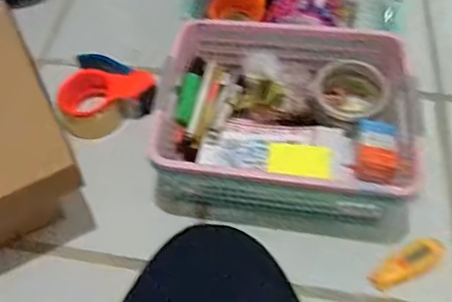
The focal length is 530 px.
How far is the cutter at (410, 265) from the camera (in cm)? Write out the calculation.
Opposite edges: (372, 286), (442, 244)
True size across the view ≈ 9.4 cm
Apparent size = √((442 − 372)² + (286 − 244)²) = 82 px
Distance from the camera = focal length × true size ÷ apparent size = 530 × 9.4 ÷ 82 = 60.8 cm
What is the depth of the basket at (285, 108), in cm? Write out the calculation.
Opposite edges: (154, 121), (421, 121)
True size across the view ≈ 35.4 cm
Apparent size = 421 − 154 = 267 px
Distance from the camera = focal length × true size ÷ apparent size = 530 × 35.4 ÷ 267 = 70.3 cm
